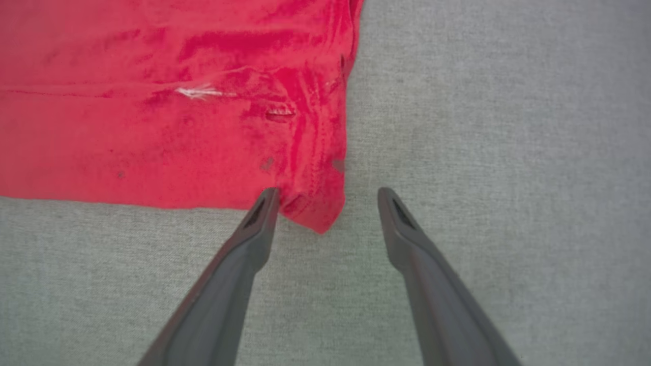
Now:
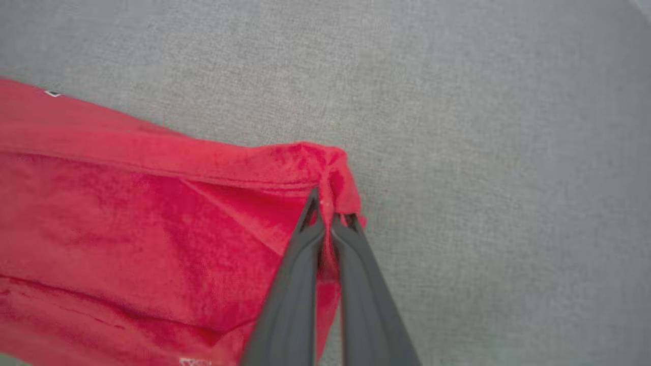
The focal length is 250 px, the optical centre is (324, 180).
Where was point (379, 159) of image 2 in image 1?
[400, 81]
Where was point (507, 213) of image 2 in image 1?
[550, 117]
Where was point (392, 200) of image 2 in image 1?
[424, 124]
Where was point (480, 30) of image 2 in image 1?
out of view
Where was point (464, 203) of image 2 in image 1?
[503, 113]
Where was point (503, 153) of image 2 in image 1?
[533, 51]
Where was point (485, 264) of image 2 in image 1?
[539, 176]
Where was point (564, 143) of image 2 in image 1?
[591, 32]
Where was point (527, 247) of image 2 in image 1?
[577, 150]
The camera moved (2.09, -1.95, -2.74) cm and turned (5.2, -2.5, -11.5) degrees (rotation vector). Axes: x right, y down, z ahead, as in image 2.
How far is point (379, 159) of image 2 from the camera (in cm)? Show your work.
Match in image 1: (400, 81)
Lens distortion: small
With the camera's turn undone = (400, 81) rotated by (-5.2, 2.5, 11.5) degrees = (426, 123)
Parallax in x = 426 − 379 = 47 px
Pixels from centre = 426 − 324 = 102 px
Depth = (focal length × move right − pixels from centre × move ahead) / parallax = (250 × 2.09 − 102 × (-2.74)) / 47 = (522.5 − (-279.48)) / 47 = 801.98 / 47 = 17.1 cm
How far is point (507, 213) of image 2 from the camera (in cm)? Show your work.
Match in image 1: (550, 117)
Lens distortion: too large to triangulate
Depth by eye ≈ 16.8 cm
